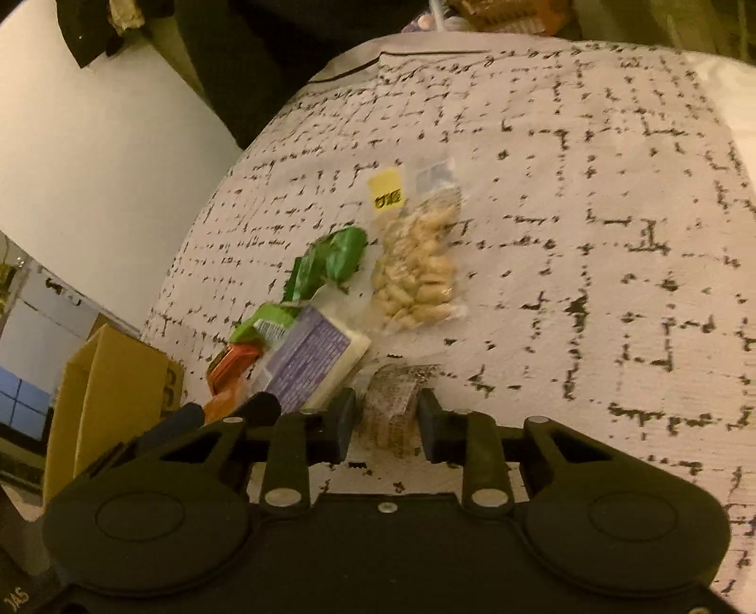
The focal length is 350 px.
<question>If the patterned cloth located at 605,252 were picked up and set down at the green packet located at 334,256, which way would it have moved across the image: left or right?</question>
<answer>Left</answer>
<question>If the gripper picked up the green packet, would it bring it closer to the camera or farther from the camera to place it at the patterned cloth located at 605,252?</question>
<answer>Closer</answer>
